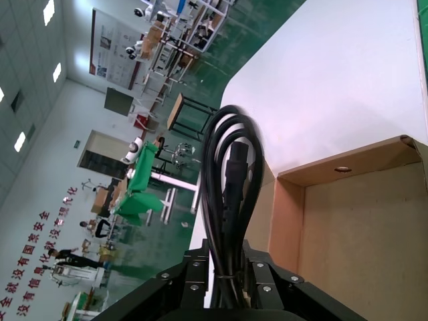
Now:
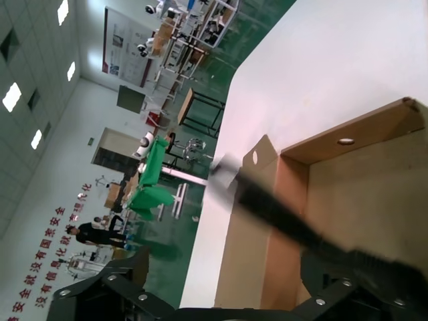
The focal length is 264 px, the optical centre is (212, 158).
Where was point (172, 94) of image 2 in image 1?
[161, 97]
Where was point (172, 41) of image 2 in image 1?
[161, 45]
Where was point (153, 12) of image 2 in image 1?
[142, 15]
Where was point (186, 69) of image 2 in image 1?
[175, 72]
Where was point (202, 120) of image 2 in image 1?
[191, 125]
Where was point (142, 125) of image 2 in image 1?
[130, 128]
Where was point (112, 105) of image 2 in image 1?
[99, 108]
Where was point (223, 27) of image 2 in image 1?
[212, 32]
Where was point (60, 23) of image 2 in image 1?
[46, 23]
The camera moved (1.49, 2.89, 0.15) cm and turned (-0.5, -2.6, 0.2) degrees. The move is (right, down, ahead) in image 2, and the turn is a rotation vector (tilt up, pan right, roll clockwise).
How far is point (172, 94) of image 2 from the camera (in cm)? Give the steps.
In image 1: (161, 97)
Lens distortion: small
With the camera's turn undone = (161, 97) rotated by (0.5, 2.6, -0.2) degrees = (173, 95)
Disparity in x = 173 − 172 = 1 px, too small to triangulate
Estimated depth ≈ 594.5 cm
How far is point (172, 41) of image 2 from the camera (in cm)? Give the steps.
In image 1: (161, 45)
Lens distortion: small
With the camera's turn undone = (161, 45) rotated by (0.5, 2.6, -0.2) degrees = (173, 43)
Disparity in y = 43 − 41 = 2 px, too small to triangulate
Estimated depth ≈ 482.4 cm
